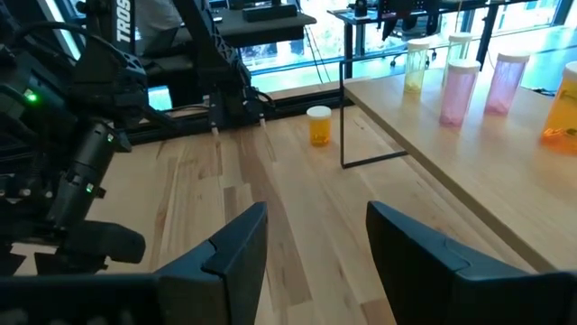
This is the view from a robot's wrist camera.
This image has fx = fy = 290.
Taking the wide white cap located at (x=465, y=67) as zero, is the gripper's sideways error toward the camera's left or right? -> Left.
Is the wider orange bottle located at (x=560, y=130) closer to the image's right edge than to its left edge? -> Yes.
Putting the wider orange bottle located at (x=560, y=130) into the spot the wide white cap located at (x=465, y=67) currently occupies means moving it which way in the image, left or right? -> Left.
